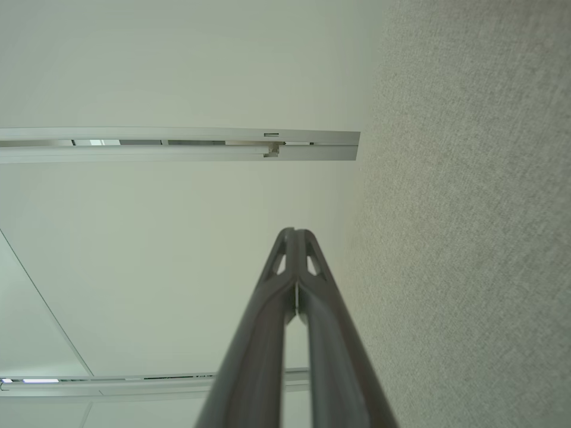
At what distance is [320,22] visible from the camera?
52.3 cm

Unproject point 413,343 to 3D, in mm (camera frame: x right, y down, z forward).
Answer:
(107, 109, 247)

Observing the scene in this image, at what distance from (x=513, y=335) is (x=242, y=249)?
63.2cm

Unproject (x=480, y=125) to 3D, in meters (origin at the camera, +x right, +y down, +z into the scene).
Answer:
(0.112, -0.051, 0.167)

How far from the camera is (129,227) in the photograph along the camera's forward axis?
683mm

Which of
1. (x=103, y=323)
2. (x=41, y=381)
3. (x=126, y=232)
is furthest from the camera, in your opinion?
(x=41, y=381)

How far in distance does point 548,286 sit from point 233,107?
555 millimetres

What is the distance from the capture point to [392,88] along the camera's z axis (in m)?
0.291

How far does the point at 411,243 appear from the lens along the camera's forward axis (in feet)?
0.808

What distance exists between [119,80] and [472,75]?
0.577 m

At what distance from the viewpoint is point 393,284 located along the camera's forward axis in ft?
0.919

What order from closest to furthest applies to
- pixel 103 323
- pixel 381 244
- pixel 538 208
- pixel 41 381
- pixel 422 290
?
pixel 538 208, pixel 422 290, pixel 381 244, pixel 103 323, pixel 41 381

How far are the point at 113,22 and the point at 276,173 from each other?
1.307 ft

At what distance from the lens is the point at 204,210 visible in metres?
0.680

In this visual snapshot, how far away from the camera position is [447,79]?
0.646 ft

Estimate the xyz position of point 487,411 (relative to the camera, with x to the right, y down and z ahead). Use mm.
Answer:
(117, 115, 166)

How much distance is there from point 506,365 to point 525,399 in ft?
0.055

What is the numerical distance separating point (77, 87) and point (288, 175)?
439mm

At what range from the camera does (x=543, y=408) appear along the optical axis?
0.133 metres

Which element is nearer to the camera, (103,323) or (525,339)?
(525,339)

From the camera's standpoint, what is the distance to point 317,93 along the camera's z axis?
0.579 metres

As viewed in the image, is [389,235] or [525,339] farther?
[389,235]

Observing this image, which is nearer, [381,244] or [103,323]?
[381,244]
